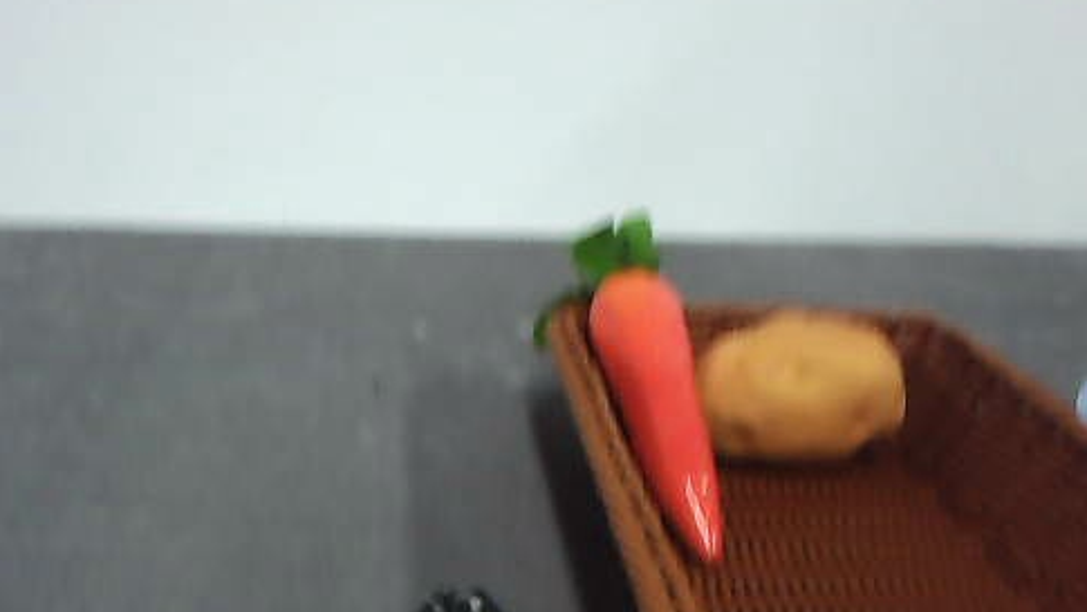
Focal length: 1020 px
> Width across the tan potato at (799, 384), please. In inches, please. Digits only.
3.3
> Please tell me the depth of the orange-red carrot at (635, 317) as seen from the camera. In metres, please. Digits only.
0.429
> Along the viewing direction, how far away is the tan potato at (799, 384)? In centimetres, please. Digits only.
41.2
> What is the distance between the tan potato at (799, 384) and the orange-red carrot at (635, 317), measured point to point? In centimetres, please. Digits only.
7.1
